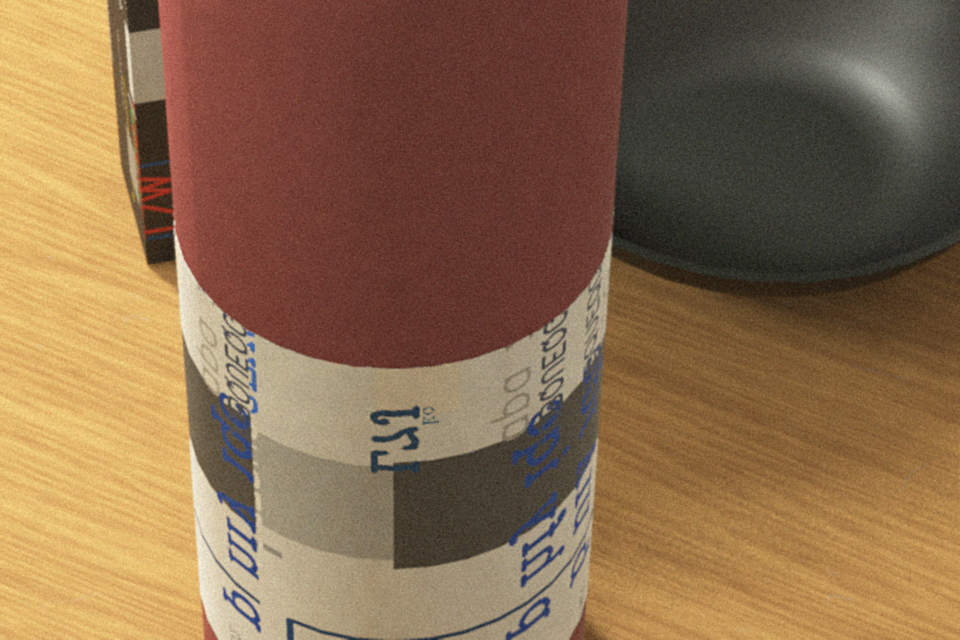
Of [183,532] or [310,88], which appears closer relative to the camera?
[310,88]

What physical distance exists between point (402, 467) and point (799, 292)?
0.646ft

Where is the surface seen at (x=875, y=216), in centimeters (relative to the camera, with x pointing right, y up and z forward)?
(10.5, 2.8, 86.1)

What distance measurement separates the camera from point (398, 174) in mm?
579

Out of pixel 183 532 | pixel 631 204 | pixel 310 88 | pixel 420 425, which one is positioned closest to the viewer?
pixel 310 88

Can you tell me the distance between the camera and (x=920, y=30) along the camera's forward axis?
2.917 feet

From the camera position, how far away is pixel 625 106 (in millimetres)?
889

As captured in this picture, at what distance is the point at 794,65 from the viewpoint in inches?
35.45

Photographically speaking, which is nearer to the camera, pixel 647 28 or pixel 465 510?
pixel 465 510

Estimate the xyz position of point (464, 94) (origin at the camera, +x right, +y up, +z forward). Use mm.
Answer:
(-3, 40, 568)

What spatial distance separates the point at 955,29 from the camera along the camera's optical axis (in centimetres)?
88.2

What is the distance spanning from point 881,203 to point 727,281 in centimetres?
8.2

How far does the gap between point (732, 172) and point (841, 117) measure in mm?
38

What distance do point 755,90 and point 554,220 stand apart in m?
0.30

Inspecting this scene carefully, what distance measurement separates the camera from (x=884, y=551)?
78.8cm

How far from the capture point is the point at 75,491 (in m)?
0.80

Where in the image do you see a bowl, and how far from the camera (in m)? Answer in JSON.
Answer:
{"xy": [787, 142], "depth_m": 0.880}

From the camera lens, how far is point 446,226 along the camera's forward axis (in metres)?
0.59
